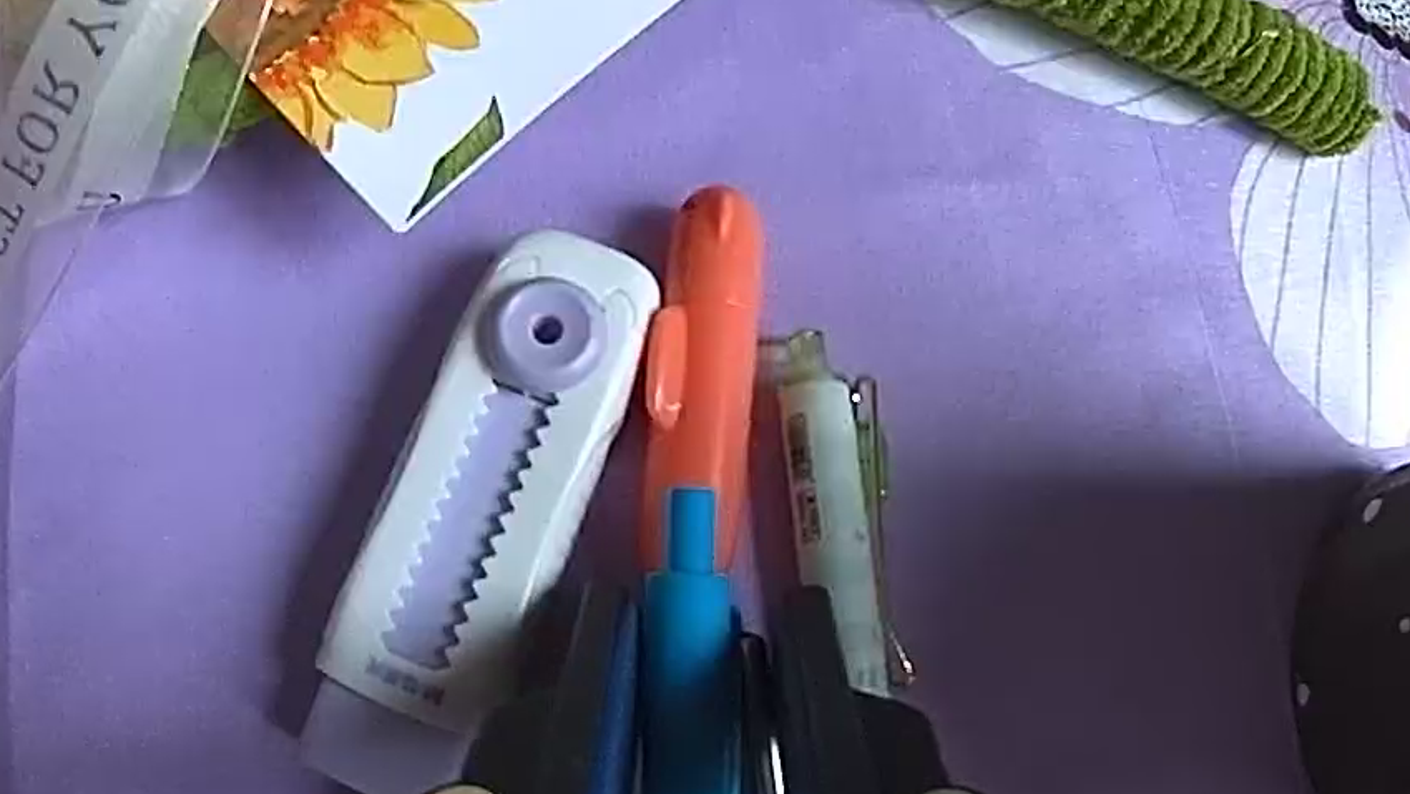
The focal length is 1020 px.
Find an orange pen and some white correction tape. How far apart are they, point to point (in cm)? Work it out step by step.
Orange pen: pixel (708, 343), depth ~ 13.5 cm
White correction tape: pixel (475, 507), depth ~ 12.2 cm
Difference across the image ~ 3.5 cm
Depth difference = 13.5 - 12.2 = 1.3 cm
Distance = sqrt(difference across the image**2 + depth difference**2) = sqrt(3.5**2 + 1.3**2) = 3.7 cm
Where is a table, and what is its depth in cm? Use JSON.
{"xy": [1048, 361], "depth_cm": 15.5}
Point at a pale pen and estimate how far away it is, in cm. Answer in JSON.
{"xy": [829, 477], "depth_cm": 13.5}
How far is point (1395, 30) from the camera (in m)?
0.203
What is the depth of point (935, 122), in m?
0.167
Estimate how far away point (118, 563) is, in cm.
12.3
